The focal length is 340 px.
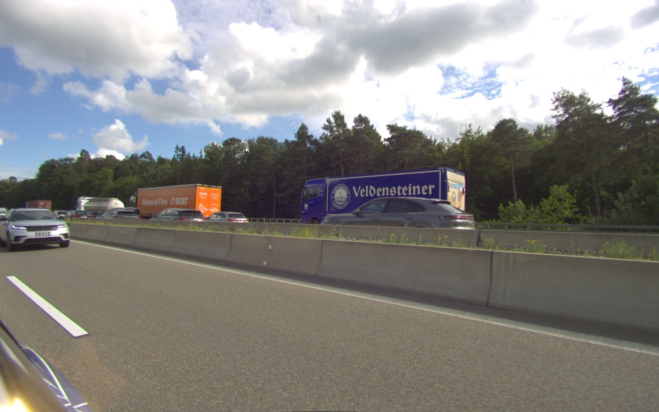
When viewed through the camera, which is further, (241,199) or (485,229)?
(241,199)

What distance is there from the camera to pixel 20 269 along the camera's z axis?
9277 millimetres

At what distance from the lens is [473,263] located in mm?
5354

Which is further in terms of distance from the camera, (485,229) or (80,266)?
(80,266)

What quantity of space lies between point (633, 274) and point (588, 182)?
5011cm

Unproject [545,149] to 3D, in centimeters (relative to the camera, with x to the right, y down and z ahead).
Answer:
(3229, -778, 5000)

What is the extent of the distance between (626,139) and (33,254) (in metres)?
52.9

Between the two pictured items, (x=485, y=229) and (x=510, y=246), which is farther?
(x=485, y=229)

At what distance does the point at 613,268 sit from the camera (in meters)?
4.31

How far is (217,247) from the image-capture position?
33.5 feet

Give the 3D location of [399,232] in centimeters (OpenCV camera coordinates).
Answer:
(167, 60, 768)

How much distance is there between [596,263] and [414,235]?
331cm

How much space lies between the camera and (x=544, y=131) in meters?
63.5

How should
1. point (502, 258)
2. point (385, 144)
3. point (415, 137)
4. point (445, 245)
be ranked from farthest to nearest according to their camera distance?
1. point (385, 144)
2. point (415, 137)
3. point (445, 245)
4. point (502, 258)

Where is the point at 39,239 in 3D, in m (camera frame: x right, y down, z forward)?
(-12.93, 1.54, 15.55)

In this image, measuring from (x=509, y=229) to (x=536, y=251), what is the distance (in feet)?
2.80

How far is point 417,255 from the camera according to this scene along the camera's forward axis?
602 centimetres

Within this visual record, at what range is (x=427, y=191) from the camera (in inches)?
650

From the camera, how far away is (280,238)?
8.40 metres

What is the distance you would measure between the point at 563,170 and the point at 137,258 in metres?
46.3

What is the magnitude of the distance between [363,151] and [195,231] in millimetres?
48684

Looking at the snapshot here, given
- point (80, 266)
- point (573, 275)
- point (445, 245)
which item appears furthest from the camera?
point (80, 266)

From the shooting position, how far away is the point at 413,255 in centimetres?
606
